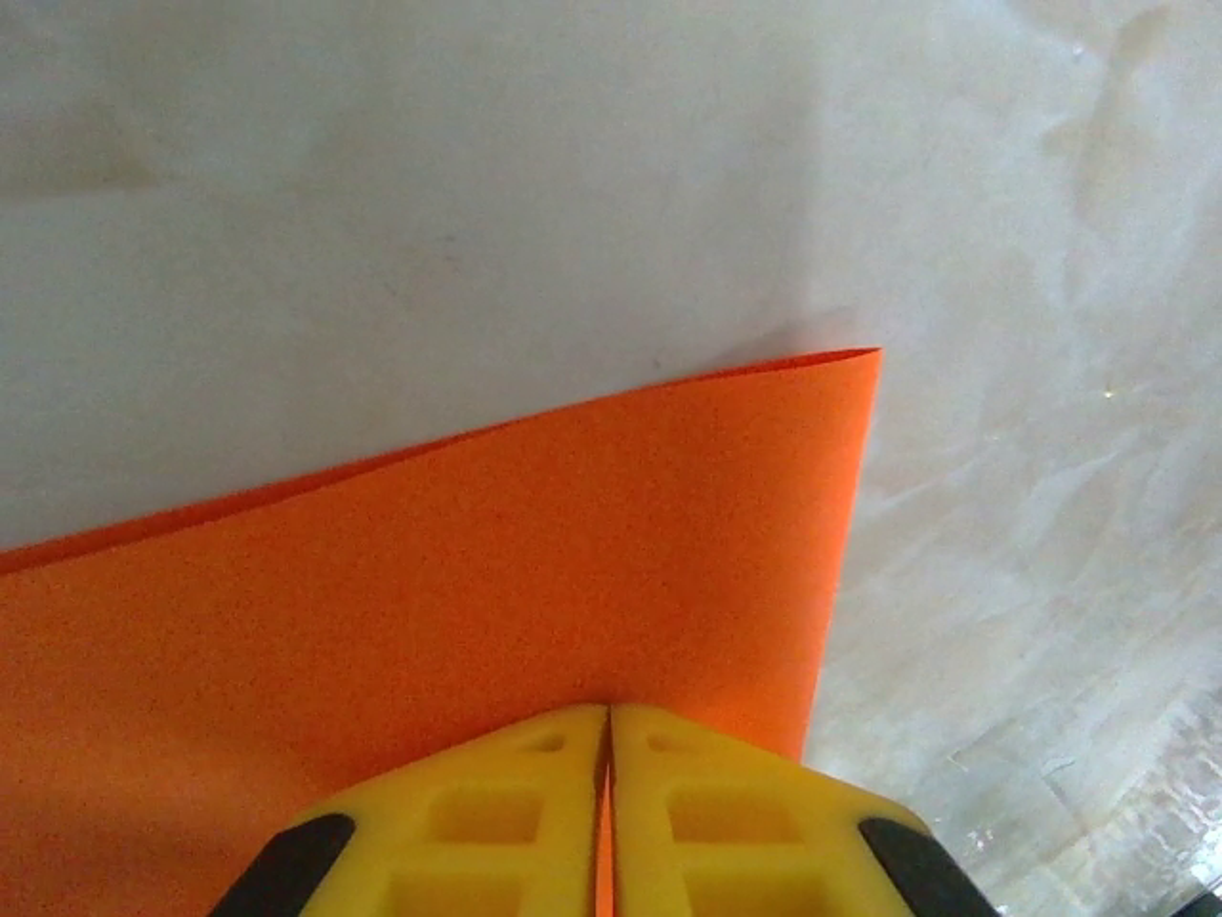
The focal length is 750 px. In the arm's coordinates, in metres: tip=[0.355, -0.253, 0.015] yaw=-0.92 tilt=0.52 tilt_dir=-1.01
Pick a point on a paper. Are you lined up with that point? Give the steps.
Paper: pixel (480, 574)
Going straight down, the gripper lands at: (603, 737)
Gap right in the picture ≈ -0.014 m
Gap up in the picture ≈ 0.031 m
Picture right, in the arm's axes = (cos(yaw), sin(yaw)) = (cos(-0.92), sin(-0.92)) = (0.606, -0.796)
Picture up, in the arm's axes = (-sin(yaw), cos(yaw)) = (0.796, 0.606)
Move = gap right · picture right + gap up · picture up = -0.014 · (0.606, -0.796) + 0.031 · (0.796, 0.606) = (0.016, 0.030) m
New position = tip + move = (0.355, -0.253) + (0.016, 0.030) = (0.371, -0.223) m
Length of the move = √(0.016² + 0.030²) = 0.034 m
Lined up (within 0.02 m)? 0.034 ≥ 0.02, so no
